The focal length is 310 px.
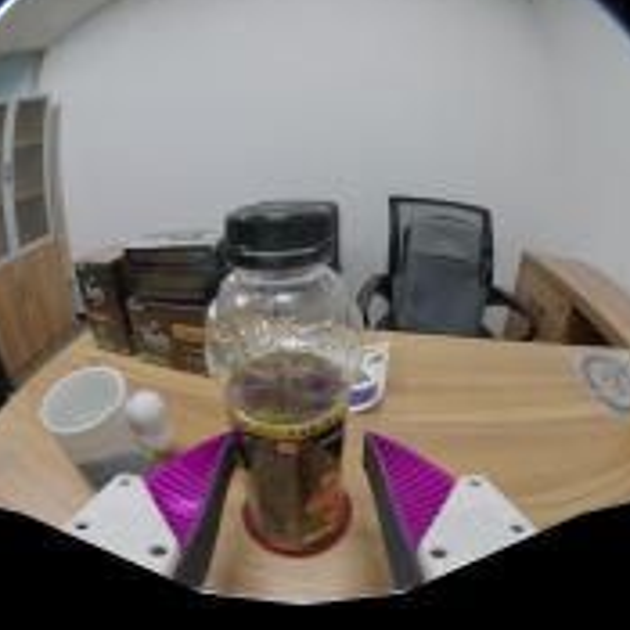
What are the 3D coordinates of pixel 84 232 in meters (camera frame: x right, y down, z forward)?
(-1.650, -0.606, 1.752)

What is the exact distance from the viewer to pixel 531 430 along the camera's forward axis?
28.5 centimetres

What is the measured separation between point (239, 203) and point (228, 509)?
155.9 centimetres

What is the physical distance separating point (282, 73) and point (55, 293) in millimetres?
2116

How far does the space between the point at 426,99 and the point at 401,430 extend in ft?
4.96

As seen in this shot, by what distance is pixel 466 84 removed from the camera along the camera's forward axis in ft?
3.55

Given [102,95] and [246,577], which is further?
[102,95]

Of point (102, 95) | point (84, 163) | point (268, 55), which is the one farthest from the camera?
point (84, 163)

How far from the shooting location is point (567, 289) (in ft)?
2.49

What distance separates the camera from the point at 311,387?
11.0 cm

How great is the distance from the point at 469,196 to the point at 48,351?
288.8cm

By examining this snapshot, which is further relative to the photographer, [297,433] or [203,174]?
[203,174]

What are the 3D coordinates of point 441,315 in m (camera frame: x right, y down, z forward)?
(0.420, -0.001, 0.990)

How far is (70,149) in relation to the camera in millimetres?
1469

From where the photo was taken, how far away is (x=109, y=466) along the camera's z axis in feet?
0.63

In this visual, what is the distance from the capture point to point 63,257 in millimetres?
1763

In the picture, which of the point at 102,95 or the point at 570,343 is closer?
the point at 570,343

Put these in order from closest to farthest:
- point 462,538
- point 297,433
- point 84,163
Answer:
1. point 462,538
2. point 297,433
3. point 84,163

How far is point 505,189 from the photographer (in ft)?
4.21

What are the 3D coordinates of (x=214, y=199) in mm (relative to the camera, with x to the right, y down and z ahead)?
(-538, -622, 1554)

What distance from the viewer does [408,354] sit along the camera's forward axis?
43.6 centimetres

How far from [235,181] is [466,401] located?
60.00 inches

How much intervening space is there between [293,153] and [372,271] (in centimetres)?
72.7
